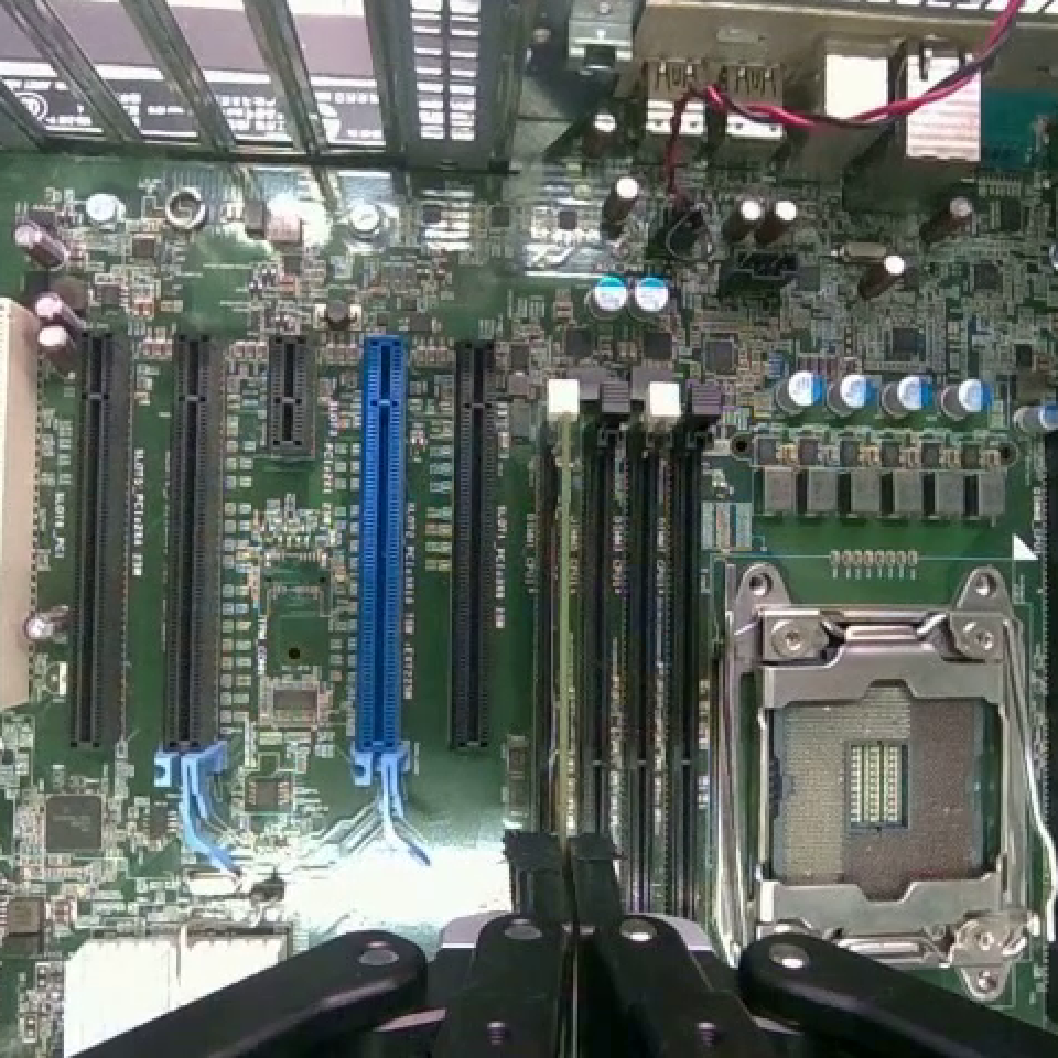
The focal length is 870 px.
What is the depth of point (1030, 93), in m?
0.200
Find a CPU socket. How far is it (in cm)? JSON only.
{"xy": [878, 799], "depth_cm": 20.5}
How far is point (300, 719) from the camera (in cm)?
19.7
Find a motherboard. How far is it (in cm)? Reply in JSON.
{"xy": [329, 530], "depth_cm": 19.9}
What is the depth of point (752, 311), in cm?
20.9
